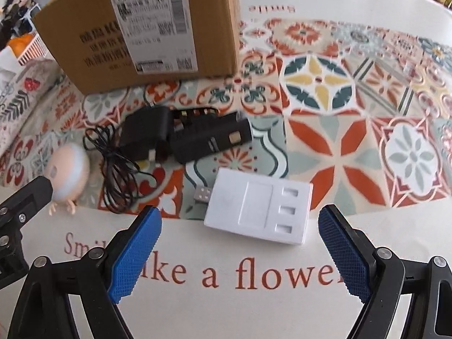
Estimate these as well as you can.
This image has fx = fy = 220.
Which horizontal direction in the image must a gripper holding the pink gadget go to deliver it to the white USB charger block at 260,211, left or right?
right
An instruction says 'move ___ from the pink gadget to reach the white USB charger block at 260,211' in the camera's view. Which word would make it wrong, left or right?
left
